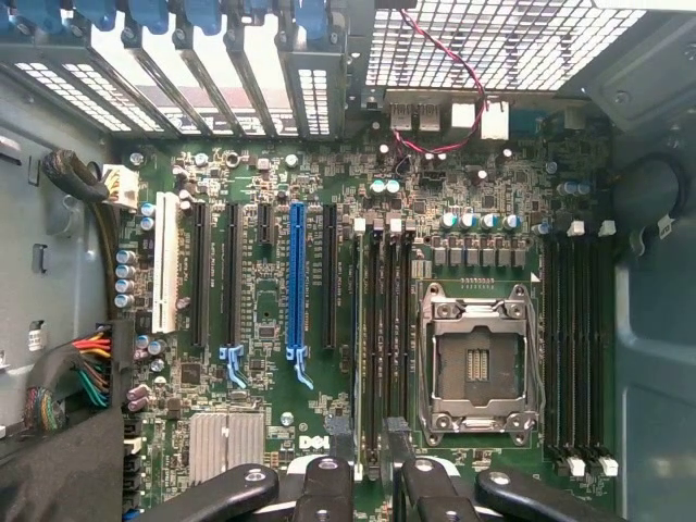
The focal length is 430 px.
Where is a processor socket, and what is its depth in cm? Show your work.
Position in the image: (479, 352)
Opposite edges: (479, 431), (480, 299)
Apparent span = √((480 - 479)² + (431 - 299)²) = 132 px
Real span ≈ 8.3 cm
Distance from the camera = focal length · real span / apparent span = 430 · 8.3 / 132 = 27.0 cm
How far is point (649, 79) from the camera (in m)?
0.197
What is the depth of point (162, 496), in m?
0.266
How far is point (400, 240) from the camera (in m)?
0.272
